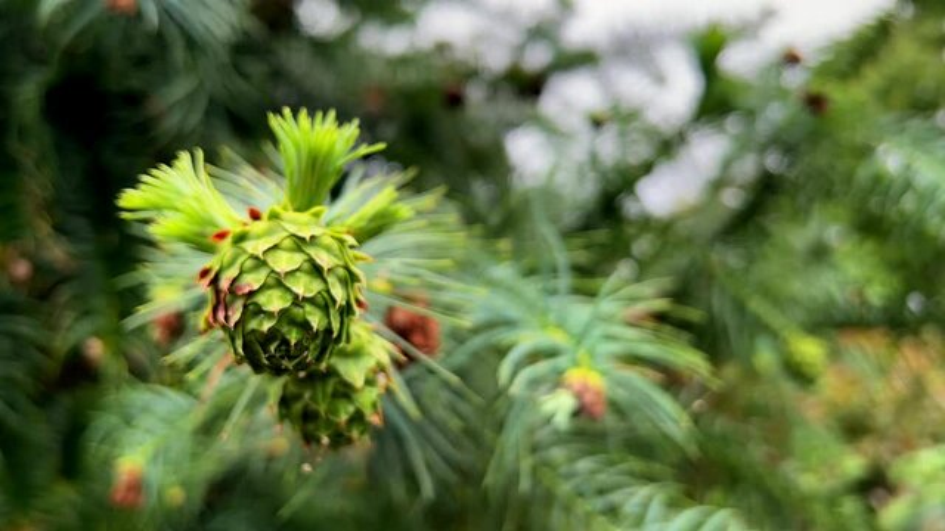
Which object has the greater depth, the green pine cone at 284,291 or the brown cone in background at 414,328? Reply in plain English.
Between the green pine cone at 284,291 and the brown cone in background at 414,328, the object deeper in the scene is the brown cone in background.

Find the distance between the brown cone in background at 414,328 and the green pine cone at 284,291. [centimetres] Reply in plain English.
The green pine cone at 284,291 lies at a distance from the brown cone in background at 414,328 of about 5.8cm.

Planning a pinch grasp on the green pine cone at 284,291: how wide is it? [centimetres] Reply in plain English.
The green pine cone at 284,291 is roughly 3.0cm across.

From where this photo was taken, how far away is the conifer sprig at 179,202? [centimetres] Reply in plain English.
The conifer sprig at 179,202 is at a depth of 28.5cm.

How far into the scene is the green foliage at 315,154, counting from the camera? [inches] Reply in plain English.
The green foliage at 315,154 has a depth from the camera of 11.3in.

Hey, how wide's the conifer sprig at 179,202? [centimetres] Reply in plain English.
The breadth of the conifer sprig at 179,202 is about 1.9cm.

